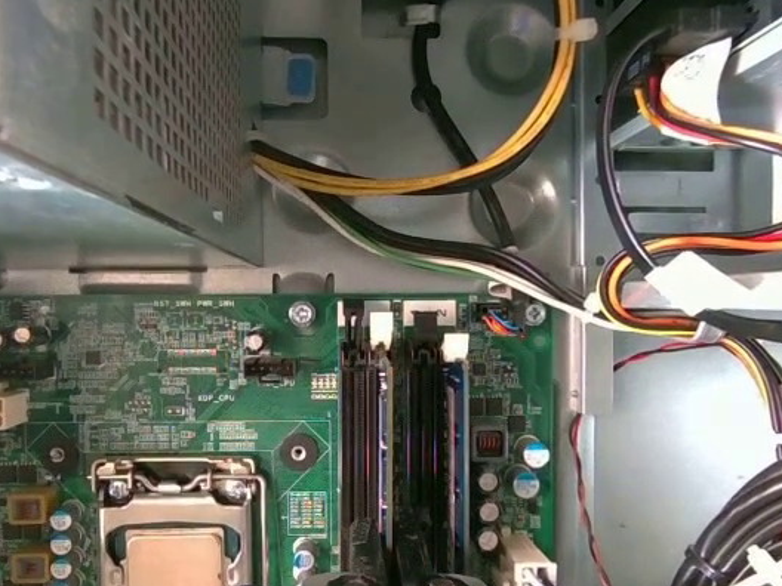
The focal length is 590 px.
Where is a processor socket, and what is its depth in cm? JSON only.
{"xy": [174, 543], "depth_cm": 17.8}
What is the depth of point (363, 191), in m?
0.161
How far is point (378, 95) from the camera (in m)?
0.193
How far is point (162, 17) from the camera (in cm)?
8.3
